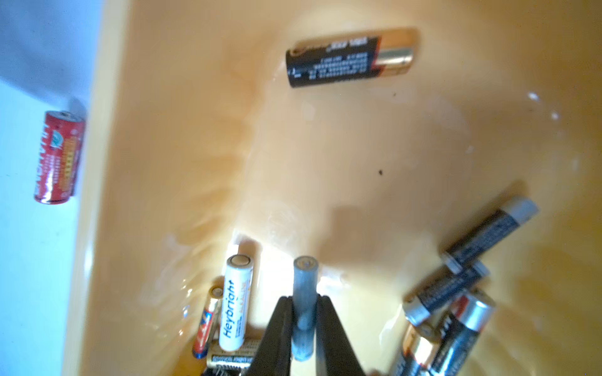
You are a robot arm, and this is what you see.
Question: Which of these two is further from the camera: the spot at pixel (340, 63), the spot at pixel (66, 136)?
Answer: spot at pixel (66, 136)

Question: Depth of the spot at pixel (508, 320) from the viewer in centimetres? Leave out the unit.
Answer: 10.6

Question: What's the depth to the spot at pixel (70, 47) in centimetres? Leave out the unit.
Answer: 10.4

